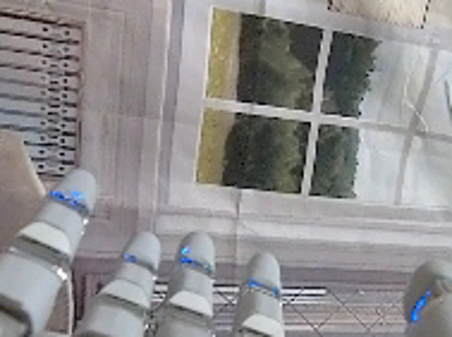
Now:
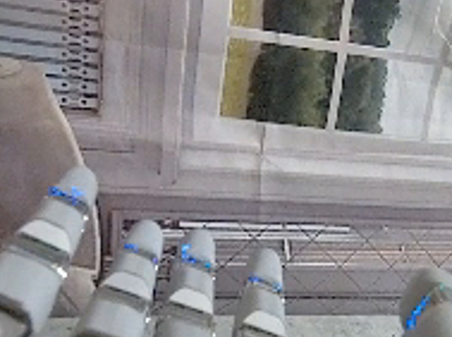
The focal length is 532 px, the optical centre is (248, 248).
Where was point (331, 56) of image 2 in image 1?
[303, 125]
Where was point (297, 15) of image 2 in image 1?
[271, 88]
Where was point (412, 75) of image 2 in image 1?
[384, 144]
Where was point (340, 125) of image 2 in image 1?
[314, 191]
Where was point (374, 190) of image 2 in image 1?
[349, 253]
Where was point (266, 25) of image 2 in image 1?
[241, 97]
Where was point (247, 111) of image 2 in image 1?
[223, 177]
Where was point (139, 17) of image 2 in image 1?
[117, 89]
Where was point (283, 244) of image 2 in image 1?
hidden
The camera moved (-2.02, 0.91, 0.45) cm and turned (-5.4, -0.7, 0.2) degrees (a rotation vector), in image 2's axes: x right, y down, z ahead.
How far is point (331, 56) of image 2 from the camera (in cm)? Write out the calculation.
In image 1: (303, 125)
Lens distortion: small, but non-square pixels can throw off triangulation
Estimated depth ≈ 56.2 cm
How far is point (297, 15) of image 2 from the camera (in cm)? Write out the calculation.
In image 1: (271, 88)
Lens distortion: small, but non-square pixels can throw off triangulation
Estimated depth ≈ 53.8 cm
